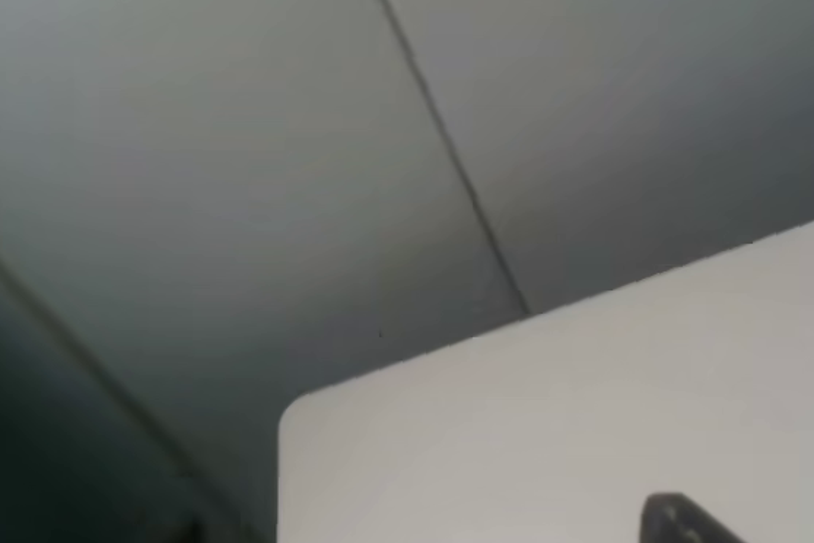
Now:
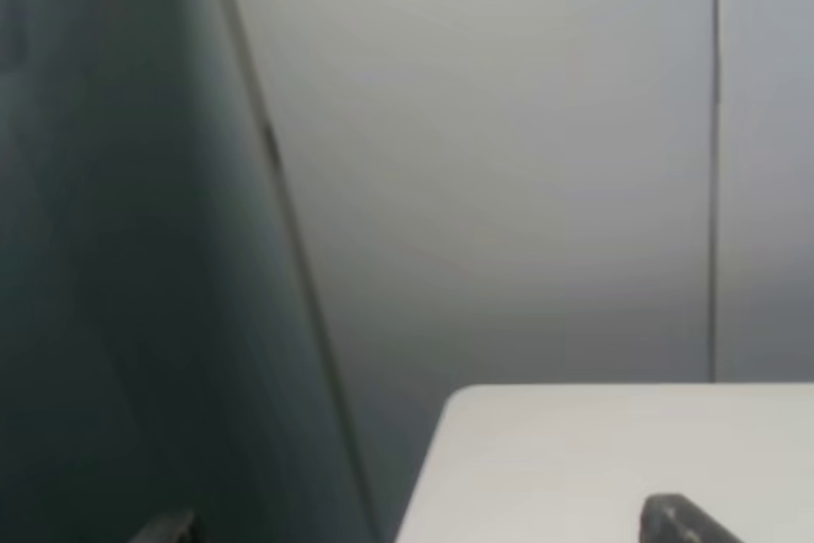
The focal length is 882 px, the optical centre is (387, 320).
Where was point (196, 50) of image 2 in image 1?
out of view
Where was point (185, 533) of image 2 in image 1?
on the gripper
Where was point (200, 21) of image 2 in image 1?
out of view
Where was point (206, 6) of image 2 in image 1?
out of view
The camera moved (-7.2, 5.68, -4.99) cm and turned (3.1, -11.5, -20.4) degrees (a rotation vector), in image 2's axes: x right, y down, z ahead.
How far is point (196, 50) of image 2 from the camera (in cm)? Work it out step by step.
In image 1: out of view, so can't triangulate
Estimated depth ≈ 86.4 cm
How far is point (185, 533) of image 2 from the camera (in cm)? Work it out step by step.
In image 1: it moves with the camera, so can't triangulate
Estimated depth ≈ 10.9 cm
